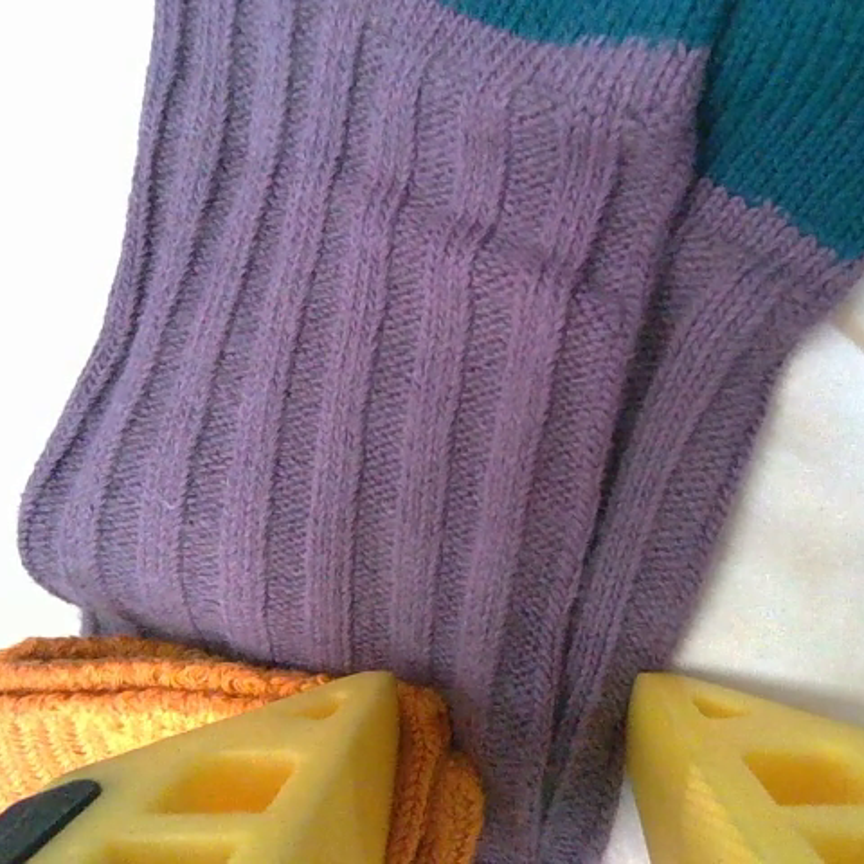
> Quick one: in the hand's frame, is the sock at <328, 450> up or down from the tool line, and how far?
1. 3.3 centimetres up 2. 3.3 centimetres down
1
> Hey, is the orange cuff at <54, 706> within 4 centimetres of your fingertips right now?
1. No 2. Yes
1
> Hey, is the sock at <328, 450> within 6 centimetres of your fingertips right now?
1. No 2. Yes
2
